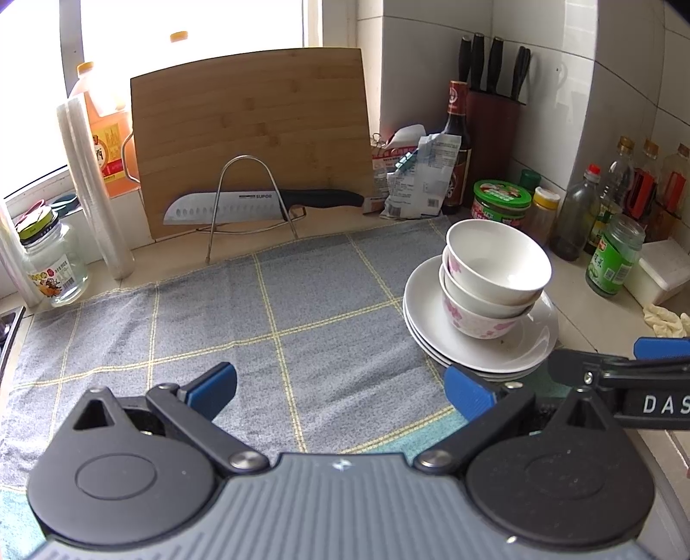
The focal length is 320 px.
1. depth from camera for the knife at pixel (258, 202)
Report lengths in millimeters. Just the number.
443
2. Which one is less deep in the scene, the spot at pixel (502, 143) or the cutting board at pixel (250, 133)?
cutting board at pixel (250, 133)
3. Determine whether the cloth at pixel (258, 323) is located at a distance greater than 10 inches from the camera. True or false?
true
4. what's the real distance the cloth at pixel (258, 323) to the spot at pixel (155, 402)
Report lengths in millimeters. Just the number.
298
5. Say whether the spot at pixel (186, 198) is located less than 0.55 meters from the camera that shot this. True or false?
true
